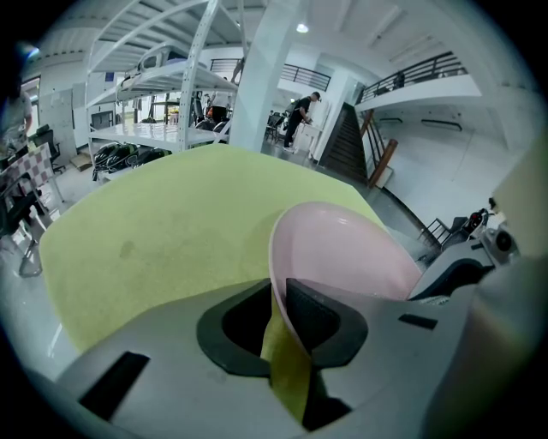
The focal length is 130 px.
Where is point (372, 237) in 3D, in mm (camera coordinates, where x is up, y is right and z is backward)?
(-33, 163, -190)

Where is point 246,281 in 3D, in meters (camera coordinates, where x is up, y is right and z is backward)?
(-0.065, -0.032, -0.122)

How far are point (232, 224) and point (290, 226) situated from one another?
8.1 centimetres

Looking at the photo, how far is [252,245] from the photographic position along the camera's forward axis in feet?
0.519

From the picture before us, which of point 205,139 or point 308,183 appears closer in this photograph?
point 308,183

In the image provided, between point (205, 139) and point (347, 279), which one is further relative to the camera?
point (205, 139)

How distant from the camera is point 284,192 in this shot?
0.956 feet

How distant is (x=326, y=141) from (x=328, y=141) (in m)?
0.045

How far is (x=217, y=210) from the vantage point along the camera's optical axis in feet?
0.611

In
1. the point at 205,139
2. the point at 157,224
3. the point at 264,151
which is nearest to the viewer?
the point at 157,224

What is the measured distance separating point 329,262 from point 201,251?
0.154 metres

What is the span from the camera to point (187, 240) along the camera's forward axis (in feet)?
0.438

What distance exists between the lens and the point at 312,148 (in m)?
3.114

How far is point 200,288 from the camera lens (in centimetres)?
10.2

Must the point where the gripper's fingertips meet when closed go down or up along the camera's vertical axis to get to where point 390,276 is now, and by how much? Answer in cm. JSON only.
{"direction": "down", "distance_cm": 3.6}

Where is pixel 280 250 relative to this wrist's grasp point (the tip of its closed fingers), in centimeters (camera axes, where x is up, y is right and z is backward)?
(1.8, -0.5, -2.5)

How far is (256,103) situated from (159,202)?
973 millimetres

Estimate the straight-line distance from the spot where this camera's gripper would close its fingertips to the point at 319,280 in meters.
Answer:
0.053

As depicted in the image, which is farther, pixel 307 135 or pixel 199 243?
pixel 307 135

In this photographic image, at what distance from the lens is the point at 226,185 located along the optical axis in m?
0.245

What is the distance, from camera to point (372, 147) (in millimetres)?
2894

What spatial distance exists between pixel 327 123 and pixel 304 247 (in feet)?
10.850

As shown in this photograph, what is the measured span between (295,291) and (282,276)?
0.121ft

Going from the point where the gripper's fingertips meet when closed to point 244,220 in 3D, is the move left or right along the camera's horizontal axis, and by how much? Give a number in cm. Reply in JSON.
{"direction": "left", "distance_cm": 5.7}

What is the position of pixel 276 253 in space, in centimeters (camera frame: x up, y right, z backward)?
(-3.6, -0.1, -12.7)

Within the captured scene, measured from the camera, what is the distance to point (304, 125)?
277.6 centimetres

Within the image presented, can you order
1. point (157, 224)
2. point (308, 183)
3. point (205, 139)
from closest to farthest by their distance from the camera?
point (157, 224) → point (308, 183) → point (205, 139)
